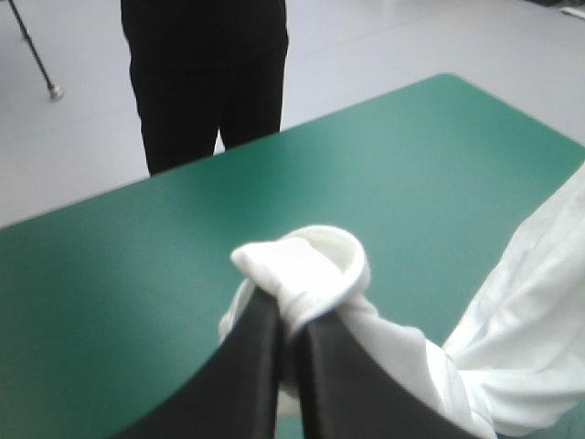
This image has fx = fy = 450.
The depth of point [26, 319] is 0.604 m.
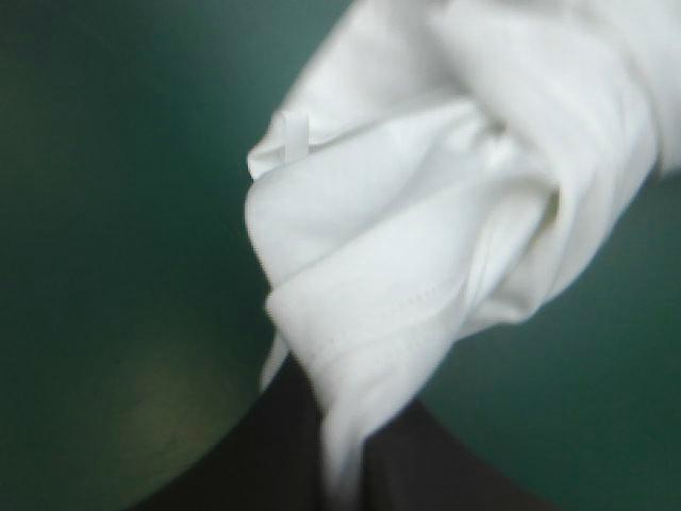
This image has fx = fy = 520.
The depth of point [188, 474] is 0.066 m.
